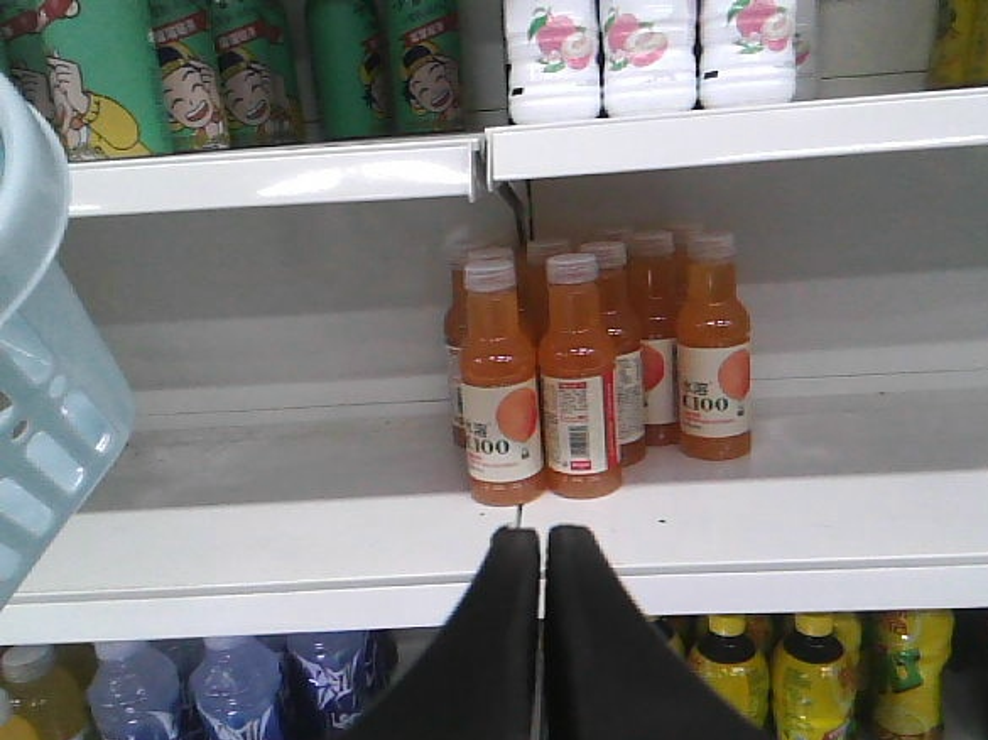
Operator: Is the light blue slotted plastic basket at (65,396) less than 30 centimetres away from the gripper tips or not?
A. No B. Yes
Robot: B
